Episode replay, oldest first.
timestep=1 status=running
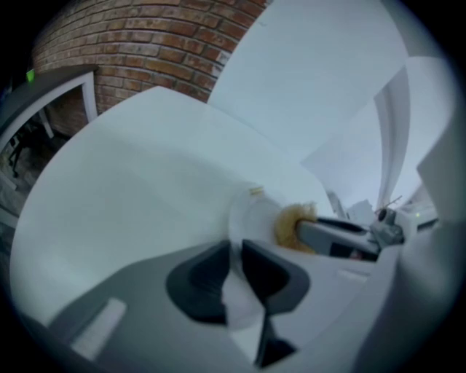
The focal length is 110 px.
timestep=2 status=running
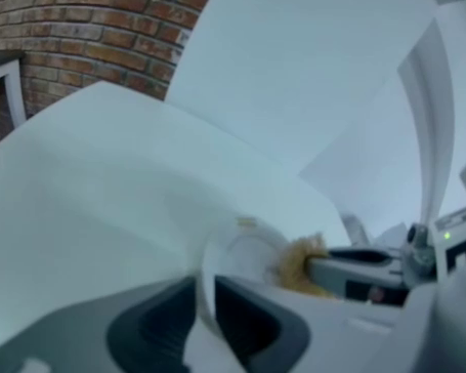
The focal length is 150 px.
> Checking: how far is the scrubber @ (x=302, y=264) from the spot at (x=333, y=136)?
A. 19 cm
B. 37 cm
B.
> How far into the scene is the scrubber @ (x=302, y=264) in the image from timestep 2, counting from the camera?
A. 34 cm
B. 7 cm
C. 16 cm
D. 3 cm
C.
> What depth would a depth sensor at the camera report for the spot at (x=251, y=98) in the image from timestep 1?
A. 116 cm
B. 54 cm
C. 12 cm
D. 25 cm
D.
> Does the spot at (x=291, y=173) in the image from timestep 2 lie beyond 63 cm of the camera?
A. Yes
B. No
B.
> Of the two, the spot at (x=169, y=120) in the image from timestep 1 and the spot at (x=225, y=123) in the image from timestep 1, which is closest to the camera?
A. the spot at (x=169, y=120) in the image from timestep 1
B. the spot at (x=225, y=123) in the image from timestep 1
A.
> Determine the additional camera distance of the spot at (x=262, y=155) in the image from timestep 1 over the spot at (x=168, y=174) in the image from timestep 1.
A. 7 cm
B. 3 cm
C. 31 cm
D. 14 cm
D.
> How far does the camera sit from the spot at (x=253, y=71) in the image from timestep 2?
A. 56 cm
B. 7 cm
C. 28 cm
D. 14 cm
C.
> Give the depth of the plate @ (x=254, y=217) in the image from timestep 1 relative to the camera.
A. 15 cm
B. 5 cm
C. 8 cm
A.
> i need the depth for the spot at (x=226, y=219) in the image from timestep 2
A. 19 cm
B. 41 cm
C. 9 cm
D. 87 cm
A.
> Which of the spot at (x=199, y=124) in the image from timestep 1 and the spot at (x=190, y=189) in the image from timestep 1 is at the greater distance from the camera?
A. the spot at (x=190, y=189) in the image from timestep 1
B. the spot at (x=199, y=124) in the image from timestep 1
B.
